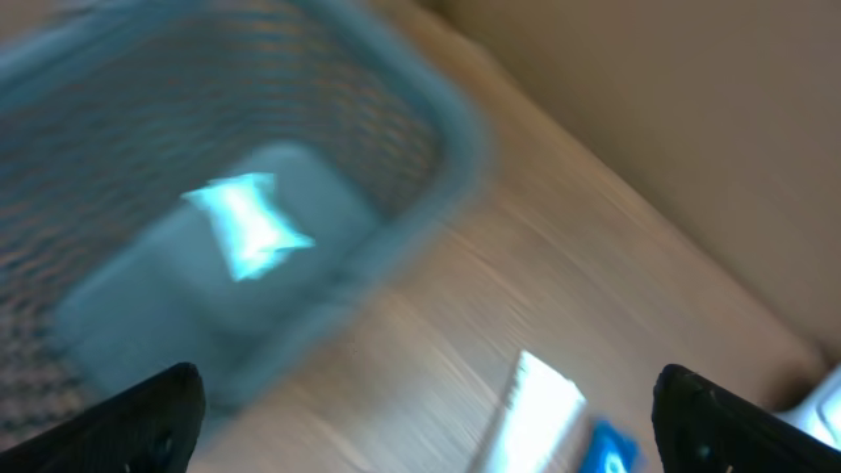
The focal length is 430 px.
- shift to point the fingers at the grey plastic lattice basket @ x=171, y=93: 24.4 cm to the left, then 1.7 cm up
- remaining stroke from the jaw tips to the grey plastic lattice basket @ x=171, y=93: 35.9 cm
